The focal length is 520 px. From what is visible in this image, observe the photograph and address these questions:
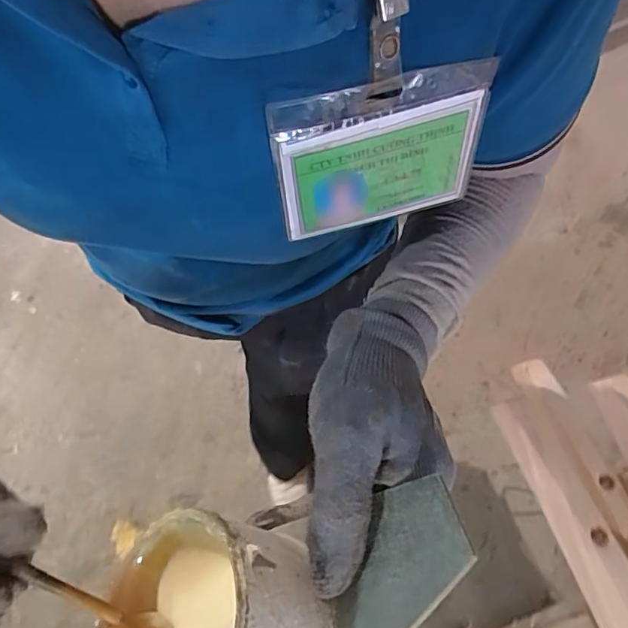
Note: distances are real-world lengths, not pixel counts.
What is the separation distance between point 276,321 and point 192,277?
0.14 m

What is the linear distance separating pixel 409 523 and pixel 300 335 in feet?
1.05

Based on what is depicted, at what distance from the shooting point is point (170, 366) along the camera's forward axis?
1.34m

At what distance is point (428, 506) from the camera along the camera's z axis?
19.5 centimetres

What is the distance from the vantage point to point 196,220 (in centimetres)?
26.4

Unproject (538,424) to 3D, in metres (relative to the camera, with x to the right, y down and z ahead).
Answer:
(0.254, 0.126, 0.585)

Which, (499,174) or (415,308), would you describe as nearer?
(415,308)

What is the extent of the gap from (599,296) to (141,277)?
4.438 ft

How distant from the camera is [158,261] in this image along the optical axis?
36.9cm

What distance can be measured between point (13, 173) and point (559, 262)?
4.693ft

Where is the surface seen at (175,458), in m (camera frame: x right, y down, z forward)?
(-0.343, 0.358, 1.279)

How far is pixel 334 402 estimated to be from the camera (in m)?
0.22

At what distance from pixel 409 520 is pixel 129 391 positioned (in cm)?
123.9

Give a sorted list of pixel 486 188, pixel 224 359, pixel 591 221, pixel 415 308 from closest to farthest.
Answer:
1. pixel 415 308
2. pixel 486 188
3. pixel 224 359
4. pixel 591 221

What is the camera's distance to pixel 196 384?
132.3 cm

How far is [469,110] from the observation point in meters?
0.24

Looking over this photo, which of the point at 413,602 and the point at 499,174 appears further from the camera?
the point at 499,174

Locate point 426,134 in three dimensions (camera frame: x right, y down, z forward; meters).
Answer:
(0.052, -0.084, 0.241)

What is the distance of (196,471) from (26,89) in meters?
1.16

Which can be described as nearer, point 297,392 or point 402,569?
point 402,569

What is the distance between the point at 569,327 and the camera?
1366 mm

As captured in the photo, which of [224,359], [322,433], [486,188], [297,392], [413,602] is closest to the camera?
[413,602]

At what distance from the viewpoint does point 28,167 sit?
0.25 metres
